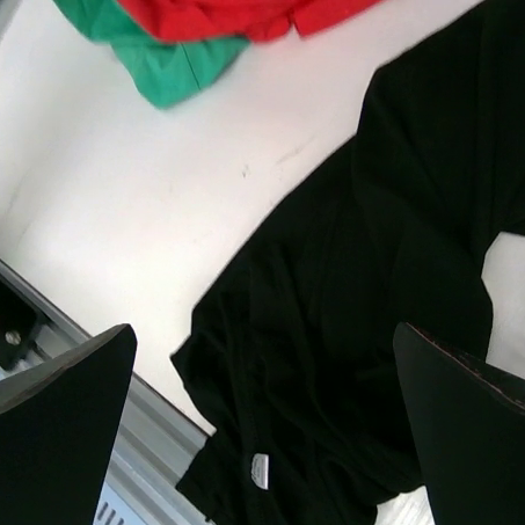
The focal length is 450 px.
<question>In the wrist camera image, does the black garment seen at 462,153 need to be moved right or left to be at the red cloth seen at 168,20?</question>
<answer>left</answer>
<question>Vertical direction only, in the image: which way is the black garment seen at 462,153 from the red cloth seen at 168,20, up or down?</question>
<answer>down</answer>
